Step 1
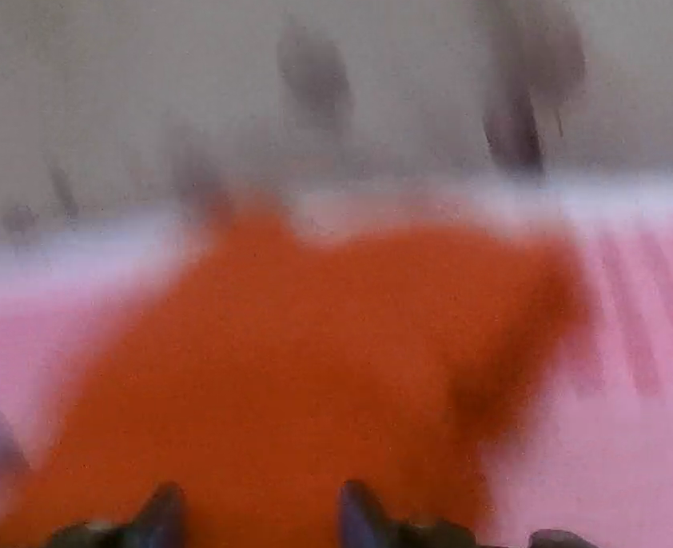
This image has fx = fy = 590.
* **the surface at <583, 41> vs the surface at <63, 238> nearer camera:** surface at <583, 41>
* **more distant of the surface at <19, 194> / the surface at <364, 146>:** surface at <19, 194>
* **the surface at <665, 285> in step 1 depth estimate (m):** 0.26
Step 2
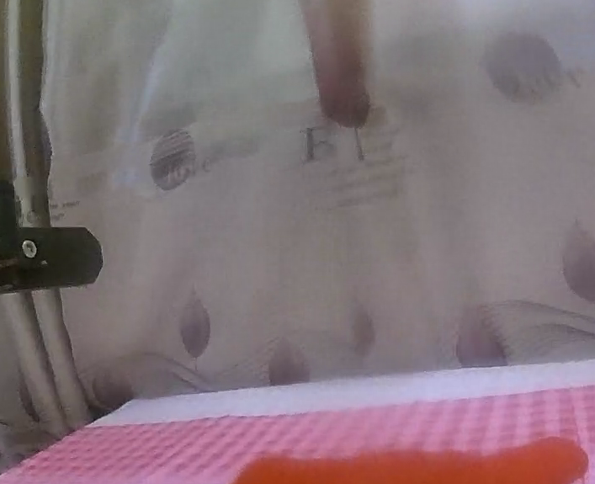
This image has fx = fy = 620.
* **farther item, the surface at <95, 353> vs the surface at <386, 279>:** surface at <95, 353>
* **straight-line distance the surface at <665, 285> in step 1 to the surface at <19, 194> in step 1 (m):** 0.57
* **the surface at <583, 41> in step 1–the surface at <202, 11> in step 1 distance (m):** 0.28
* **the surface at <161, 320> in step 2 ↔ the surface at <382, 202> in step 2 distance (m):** 0.36
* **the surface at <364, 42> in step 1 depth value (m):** 0.41
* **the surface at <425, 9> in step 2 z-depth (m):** 0.67
